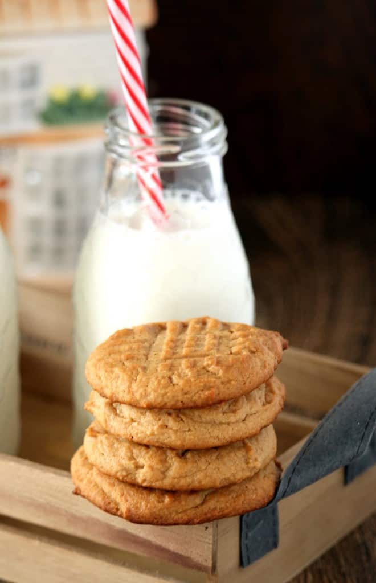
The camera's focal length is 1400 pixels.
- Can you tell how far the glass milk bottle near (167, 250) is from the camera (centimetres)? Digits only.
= 51.3
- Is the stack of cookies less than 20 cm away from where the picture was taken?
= Nope
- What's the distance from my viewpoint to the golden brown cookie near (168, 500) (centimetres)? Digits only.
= 42.6
